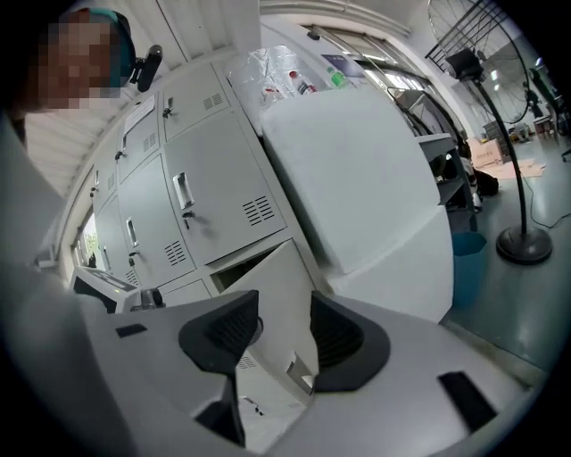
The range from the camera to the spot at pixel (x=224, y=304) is 7.3 cm.
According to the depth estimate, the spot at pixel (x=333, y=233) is 31.1 cm from the camera.
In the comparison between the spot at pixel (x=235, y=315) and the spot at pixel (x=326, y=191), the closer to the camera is the spot at pixel (x=235, y=315).
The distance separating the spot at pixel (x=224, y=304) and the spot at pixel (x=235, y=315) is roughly 1.0 cm.
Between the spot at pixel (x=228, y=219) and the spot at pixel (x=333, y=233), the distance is 26.7 cm.
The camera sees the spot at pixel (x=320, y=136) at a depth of 30.4 cm.
